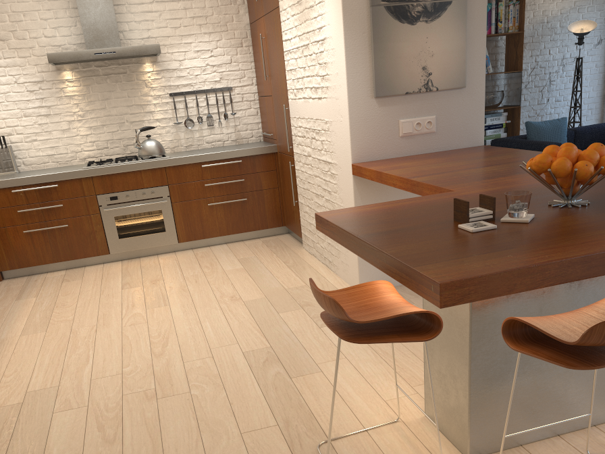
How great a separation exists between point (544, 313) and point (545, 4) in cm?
688

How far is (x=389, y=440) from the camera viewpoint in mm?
2400

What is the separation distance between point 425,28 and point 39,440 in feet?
10.9

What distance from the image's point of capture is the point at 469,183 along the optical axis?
116 inches

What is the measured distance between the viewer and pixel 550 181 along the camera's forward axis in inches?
90.5

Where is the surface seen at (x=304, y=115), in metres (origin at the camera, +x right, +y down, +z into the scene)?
(0.02, -0.88, 4.98)

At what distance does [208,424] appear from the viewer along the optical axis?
8.76ft

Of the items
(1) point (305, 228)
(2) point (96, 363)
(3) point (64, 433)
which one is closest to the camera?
(3) point (64, 433)

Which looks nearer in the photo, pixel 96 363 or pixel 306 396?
pixel 306 396

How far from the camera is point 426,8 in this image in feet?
13.1

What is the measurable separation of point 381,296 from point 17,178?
14.4ft

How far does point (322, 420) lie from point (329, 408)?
11cm

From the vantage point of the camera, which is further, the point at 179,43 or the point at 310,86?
the point at 179,43

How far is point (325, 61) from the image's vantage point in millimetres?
4305

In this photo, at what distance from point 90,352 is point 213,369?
95cm

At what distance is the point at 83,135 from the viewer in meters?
6.15

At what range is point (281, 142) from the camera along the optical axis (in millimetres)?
5858

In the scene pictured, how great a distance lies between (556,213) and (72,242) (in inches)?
186

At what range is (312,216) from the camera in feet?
17.1

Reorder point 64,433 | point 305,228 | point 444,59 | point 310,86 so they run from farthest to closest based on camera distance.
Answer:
point 305,228
point 310,86
point 444,59
point 64,433

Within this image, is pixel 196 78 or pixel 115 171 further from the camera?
pixel 196 78

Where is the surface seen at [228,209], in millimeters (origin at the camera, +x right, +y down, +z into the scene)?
(-747, -164, 6077)

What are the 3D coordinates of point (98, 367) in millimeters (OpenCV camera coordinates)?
(-1219, 833, 3428)
